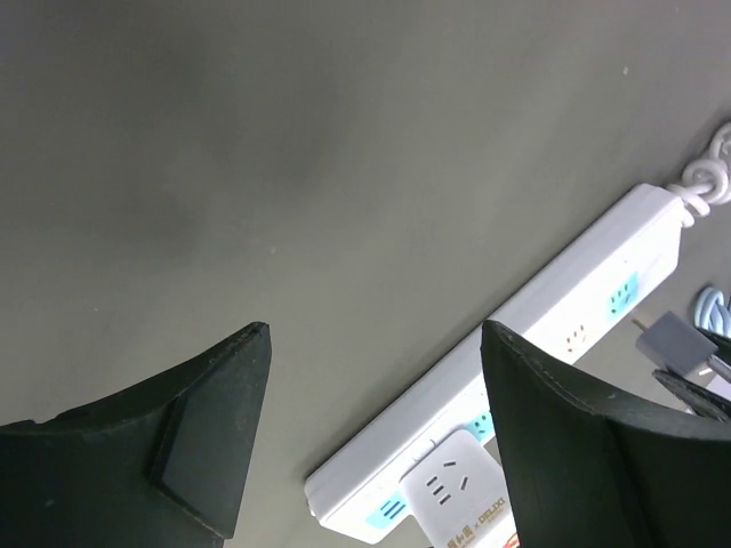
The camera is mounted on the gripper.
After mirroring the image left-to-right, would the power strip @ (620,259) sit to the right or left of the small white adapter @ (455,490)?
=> Left.
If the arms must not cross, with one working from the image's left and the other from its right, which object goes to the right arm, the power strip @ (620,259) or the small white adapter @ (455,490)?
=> The power strip.
